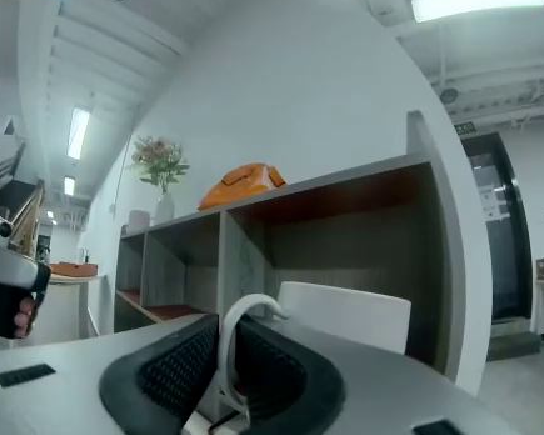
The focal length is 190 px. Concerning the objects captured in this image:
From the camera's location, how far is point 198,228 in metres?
0.36

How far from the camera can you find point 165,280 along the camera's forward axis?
0.46 metres

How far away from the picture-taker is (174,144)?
1.720ft

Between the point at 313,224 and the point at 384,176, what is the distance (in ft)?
0.57

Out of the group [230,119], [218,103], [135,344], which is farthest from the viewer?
[218,103]

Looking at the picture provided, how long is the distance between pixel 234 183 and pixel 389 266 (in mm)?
286

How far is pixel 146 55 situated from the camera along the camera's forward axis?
3.887 ft

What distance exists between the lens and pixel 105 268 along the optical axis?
1169 mm

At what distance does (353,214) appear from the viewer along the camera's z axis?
30.4cm

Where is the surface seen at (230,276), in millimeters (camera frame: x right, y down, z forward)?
(-58, 87, 261)

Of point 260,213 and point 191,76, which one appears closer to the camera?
point 260,213

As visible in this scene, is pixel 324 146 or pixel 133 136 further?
pixel 133 136

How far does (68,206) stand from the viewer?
2.87m

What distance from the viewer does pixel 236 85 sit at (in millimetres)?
577

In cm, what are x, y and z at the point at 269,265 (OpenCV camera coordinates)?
(-0.3, 9.0, 35.1)

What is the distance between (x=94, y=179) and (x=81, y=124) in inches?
83.96

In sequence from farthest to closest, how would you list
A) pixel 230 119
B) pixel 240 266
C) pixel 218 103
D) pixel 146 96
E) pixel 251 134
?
pixel 146 96, pixel 218 103, pixel 230 119, pixel 251 134, pixel 240 266

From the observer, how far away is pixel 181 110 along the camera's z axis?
80.7cm

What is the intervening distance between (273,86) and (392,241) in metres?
0.48

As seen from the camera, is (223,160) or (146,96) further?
(146,96)

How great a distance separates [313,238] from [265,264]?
97 millimetres

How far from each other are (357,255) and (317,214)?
90 millimetres

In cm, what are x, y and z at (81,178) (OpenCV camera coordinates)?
(-379.0, -86.3, 260.9)
